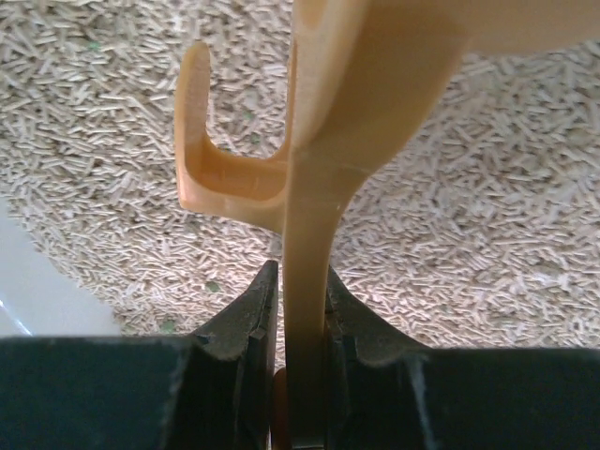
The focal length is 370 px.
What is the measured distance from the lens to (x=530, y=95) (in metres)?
0.10

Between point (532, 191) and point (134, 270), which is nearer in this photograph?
point (532, 191)

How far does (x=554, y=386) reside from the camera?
3.2 cm

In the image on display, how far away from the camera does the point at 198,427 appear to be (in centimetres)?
3.7

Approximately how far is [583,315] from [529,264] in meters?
0.03

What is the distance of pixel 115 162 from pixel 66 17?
46mm

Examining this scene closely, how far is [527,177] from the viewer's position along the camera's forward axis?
0.11 meters

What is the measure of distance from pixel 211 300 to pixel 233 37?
125 mm

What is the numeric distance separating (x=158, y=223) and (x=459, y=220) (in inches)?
4.47

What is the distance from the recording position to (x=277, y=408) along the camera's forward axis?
10.1cm

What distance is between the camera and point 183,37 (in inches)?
4.25

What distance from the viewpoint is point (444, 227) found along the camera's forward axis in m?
0.13

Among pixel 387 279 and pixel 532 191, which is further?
pixel 387 279

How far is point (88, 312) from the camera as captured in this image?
193mm

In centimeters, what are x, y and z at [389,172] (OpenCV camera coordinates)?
(2.9, -1.7, 12.2)

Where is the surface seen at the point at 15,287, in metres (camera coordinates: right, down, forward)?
(-0.123, 0.027, 0.155)

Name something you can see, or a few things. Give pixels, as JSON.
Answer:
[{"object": "scoop", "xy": [366, 84]}]

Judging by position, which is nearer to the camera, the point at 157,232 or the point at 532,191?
the point at 532,191
